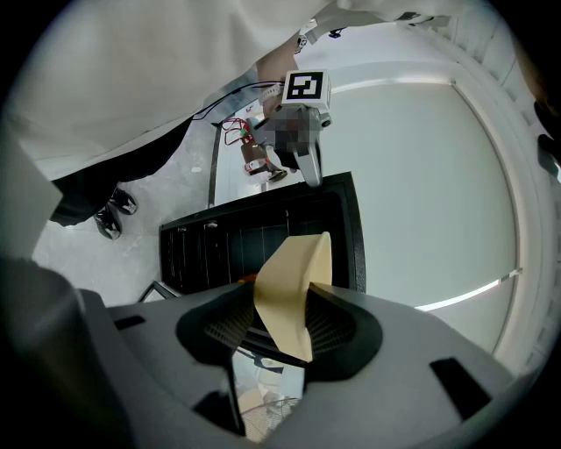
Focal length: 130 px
Which object has the greater depth, point (226, 179) or the container near (293, 284)? Use a full sentence.
Of the two, point (226, 179) and the container near (293, 284), the farther is point (226, 179).

What's the depth to point (176, 166)? Use a full sentence.
Relative to the camera, point (176, 166) sits at a depth of 83.4cm.

Estimate depth: point (166, 195). Use a full sentence.
Measured from the camera, point (166, 195) is 76.7cm away.

How far into the scene is point (334, 122), counting from the camera? Use a full sentence.
The camera is separated from point (334, 122) by 84.1cm.

Between point (308, 109) and point (269, 138), which is at greater depth? Use a full sentence.
Of point (308, 109) and point (269, 138), the more remote from the camera is point (269, 138).

